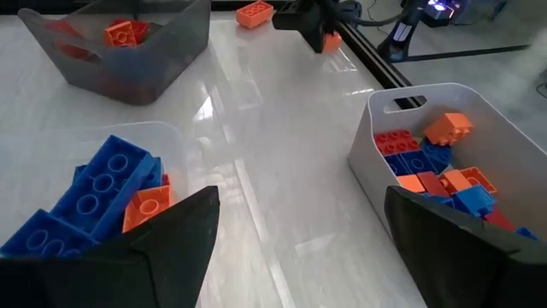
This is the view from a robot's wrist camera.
How far above or below the gripper's pointing line does the blue block at pixel (90, 206) sit in the in-hand camera? [mm] Don't use digits.
=> Forty-two millimetres down.
Does reaching the orange block at pixel (450, 127) mean moving the hand left or right?
=> Right.
How far in front of the end effector tip, along its axis, is the orange block at pixel (450, 127)? [mm] Don't use digits.
=> One hundred eighty-nine millimetres.
I'm aiming for the blue block at pixel (90, 206): left or right from here?
=> Left.
What's the approach-axis offset to the blue block at pixel (90, 206) from the fingertips? [mm] Don't use digits.
=> Sixty-four millimetres.
How far is the white plastic tray at pixel (497, 149) from my fingertips? [mm] Don't use digits.
=> Two hundred seventy-seven millimetres.
Hey, is the red block at pixel (432, 184) within 120 millimetres of your fingertips right now?
=> No.
